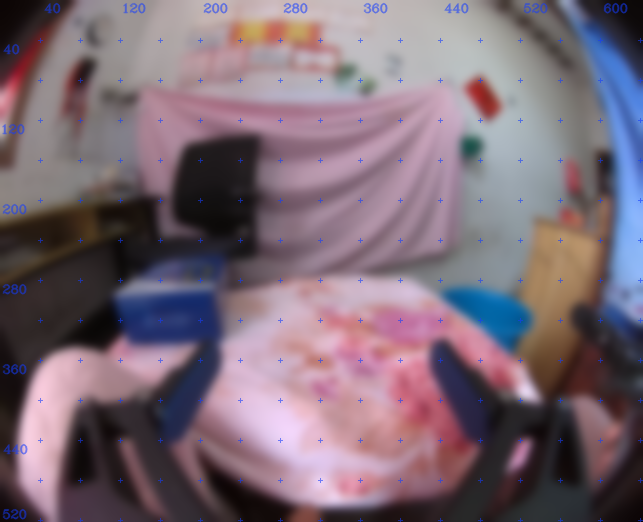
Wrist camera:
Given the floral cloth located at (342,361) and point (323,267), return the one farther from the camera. point (323,267)
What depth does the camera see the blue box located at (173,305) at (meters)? 0.258
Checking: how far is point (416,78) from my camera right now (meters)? 1.140
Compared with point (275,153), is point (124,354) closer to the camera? yes
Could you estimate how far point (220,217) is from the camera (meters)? 1.061
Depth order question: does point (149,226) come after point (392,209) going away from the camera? no
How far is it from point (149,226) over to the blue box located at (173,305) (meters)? 0.947
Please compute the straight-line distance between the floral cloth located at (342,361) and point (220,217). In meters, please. 1.004
